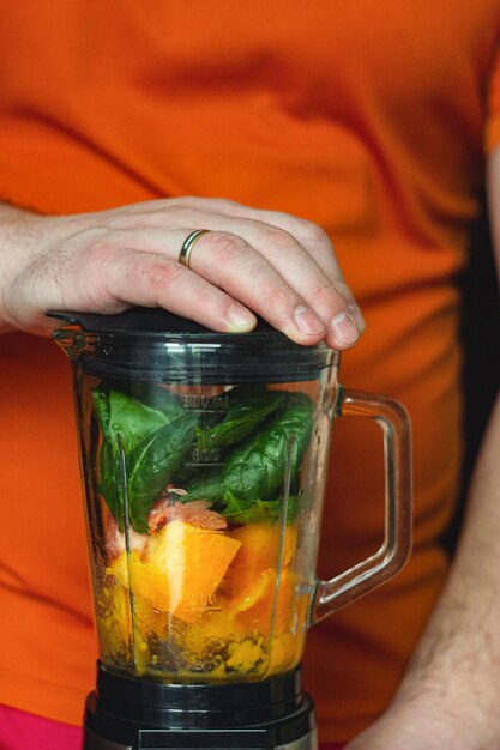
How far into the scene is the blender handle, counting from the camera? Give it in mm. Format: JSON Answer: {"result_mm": 966}
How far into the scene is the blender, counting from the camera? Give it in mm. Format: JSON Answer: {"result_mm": 867}
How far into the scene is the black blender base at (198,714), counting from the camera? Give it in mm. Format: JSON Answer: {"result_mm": 879}
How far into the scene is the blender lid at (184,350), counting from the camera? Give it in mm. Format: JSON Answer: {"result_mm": 867}
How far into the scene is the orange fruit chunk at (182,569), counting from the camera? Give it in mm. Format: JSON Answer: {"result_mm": 872}
